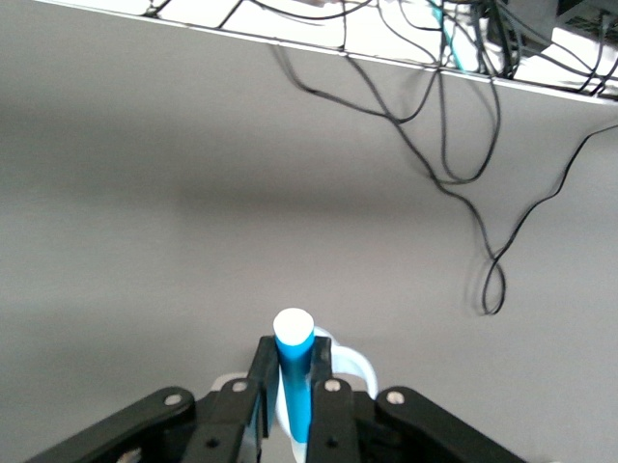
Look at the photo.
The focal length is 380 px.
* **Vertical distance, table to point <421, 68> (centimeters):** 0.0
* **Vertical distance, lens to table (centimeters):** 41.3
